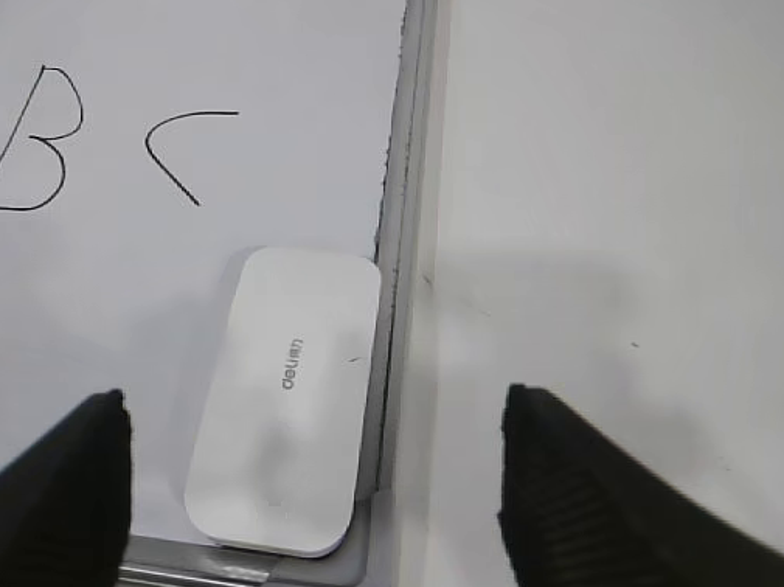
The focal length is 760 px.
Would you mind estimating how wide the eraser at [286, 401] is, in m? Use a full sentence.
Edge to edge, the eraser at [286, 401] spans 0.061 metres.
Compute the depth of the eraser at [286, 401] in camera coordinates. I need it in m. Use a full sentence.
From the viewpoint of this photo, the eraser at [286, 401] is 0.295 metres away.
